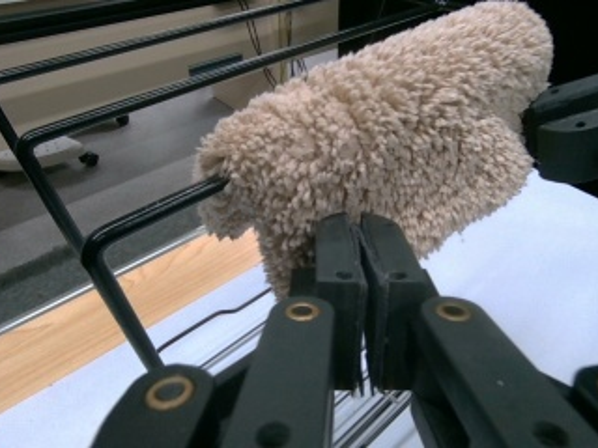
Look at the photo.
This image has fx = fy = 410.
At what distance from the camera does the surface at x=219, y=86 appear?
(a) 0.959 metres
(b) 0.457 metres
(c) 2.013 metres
c
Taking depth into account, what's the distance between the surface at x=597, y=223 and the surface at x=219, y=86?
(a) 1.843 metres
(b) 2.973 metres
a
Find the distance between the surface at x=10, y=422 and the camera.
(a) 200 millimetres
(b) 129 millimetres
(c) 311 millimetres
c
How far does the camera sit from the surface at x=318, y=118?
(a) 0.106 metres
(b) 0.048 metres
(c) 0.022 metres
a
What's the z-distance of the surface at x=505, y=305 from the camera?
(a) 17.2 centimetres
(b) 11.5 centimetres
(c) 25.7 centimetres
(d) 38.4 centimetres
d
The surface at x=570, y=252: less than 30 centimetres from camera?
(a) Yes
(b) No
b
